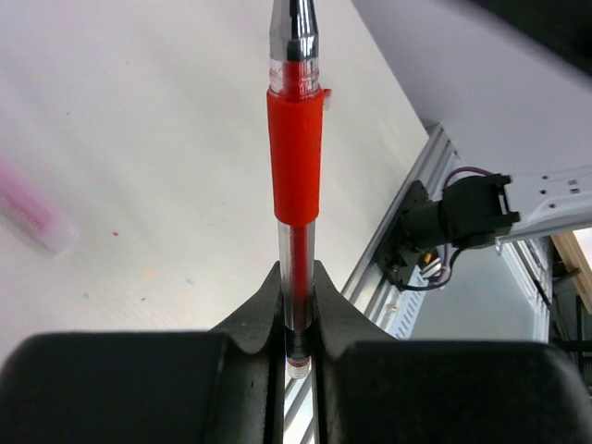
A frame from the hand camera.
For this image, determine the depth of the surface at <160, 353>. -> The camera is 34 millimeters from the surface at <160, 353>.
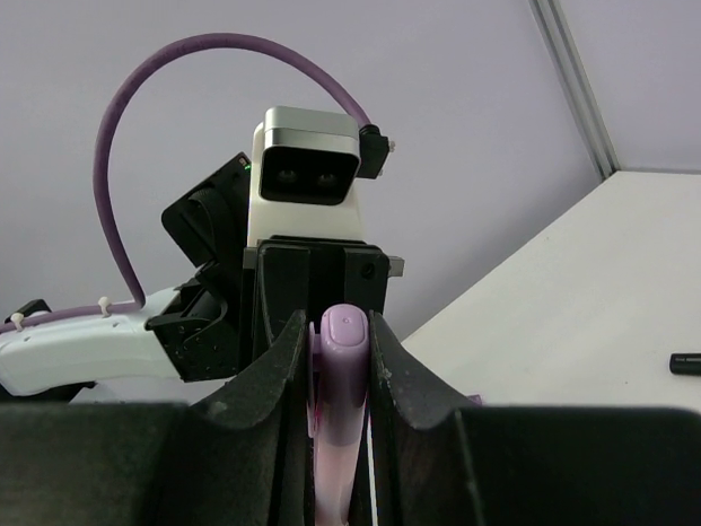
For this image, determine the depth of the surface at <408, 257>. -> The camera is 791 millimeters from the surface at <408, 257>.
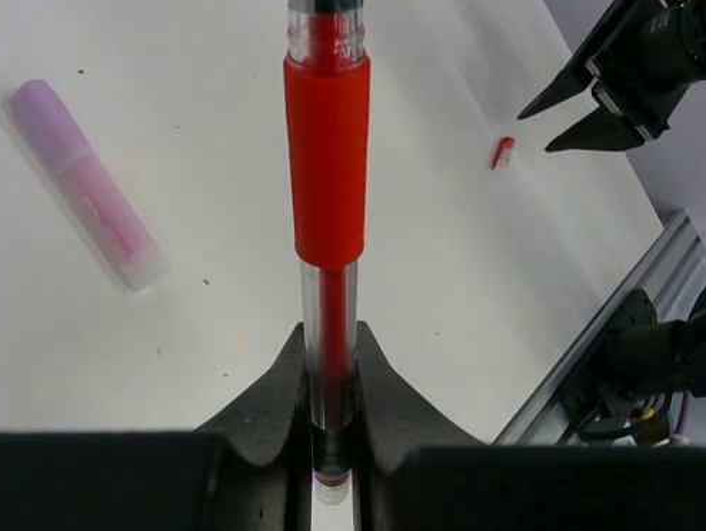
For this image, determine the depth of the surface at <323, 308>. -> The camera is 90 millimeters from the surface at <323, 308>.
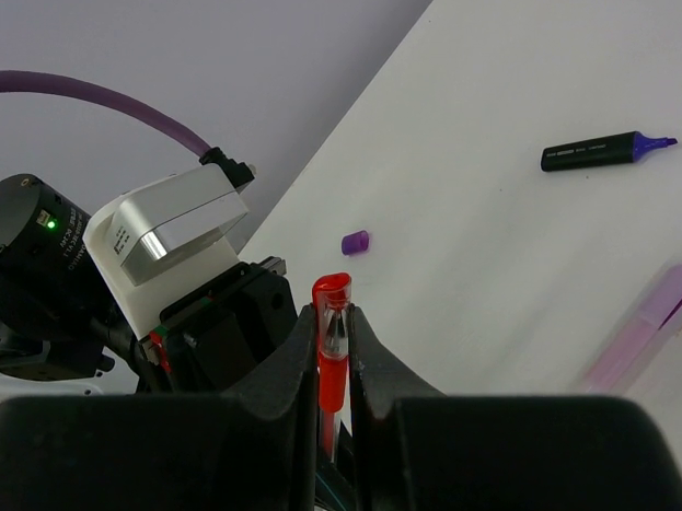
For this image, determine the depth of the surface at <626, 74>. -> The camera is 383 millimeters from the surface at <626, 74>.
